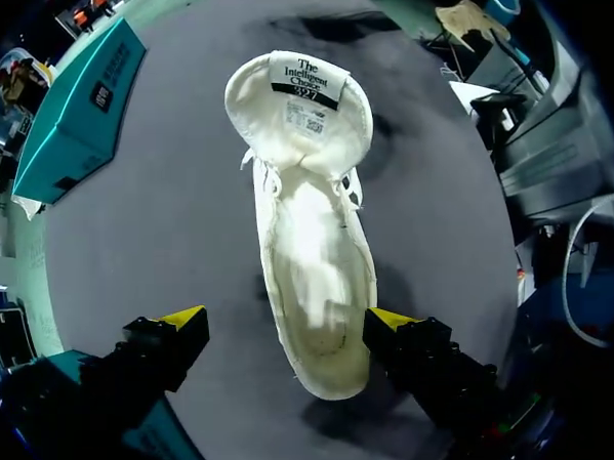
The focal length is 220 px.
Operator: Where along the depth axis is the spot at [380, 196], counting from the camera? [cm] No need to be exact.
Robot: Looks like 24 cm.
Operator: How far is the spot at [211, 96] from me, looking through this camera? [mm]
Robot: Close to 261 mm.
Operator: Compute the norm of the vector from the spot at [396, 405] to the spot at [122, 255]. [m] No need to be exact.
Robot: 0.45 m
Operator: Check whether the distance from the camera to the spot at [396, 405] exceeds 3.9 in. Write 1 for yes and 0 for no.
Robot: 1
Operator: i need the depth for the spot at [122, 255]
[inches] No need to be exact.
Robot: Roughly 9 in from the viewpoint.
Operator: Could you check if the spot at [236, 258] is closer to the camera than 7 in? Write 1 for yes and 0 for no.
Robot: 0
